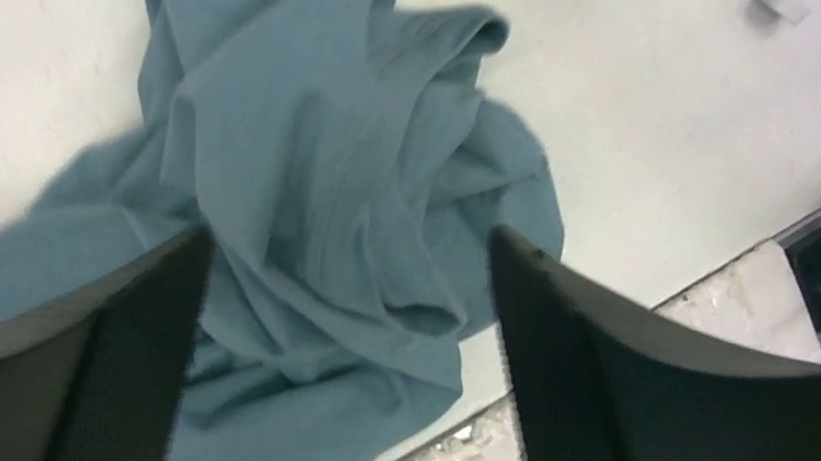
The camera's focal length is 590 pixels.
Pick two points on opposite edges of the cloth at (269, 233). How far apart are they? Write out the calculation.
Physical size ~ 20.5 cm
Edge pixels: (124, 134), (459, 363)
Size in pixels = sqrt((459 - 124)**2 + (363 - 134)**2) = 406 px
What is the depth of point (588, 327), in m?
0.084
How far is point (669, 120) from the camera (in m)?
0.413
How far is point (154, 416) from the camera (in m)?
0.112
